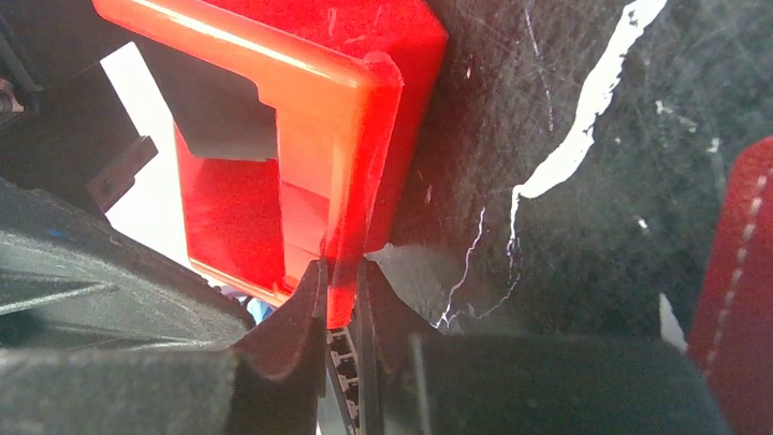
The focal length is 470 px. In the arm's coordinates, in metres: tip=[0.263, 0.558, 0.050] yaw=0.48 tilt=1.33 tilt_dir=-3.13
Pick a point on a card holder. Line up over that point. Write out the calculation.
Card holder: at (766, 290)
Spot straight below the gripper: (346, 268)
Offset right in the image ≈ 0.097 m
Offset up in the image ≈ 0.050 m (measured parallel to the ground, though from here the point appears below the landing spot)
Image right, in the arm's axes = (cos(yaw), sin(yaw)) = (cos(0.48), sin(0.48)) = (0.887, 0.462)
Image up, in the arm's axes = (-sin(yaw), cos(yaw)) = (-0.462, 0.887)
Move = offset right × image right + offset up × image up = 0.097 × (0.887, 0.462) + 0.050 × (-0.462, 0.887) = (0.063, 0.089) m
New position = tip + move = (0.263, 0.558) + (0.063, 0.089) = (0.326, 0.647) m
Length of the move = √(0.063² + 0.089²) = 0.109 m
Already lined up (within 0.02 m)? 0.109 ≥ 0.02, so no
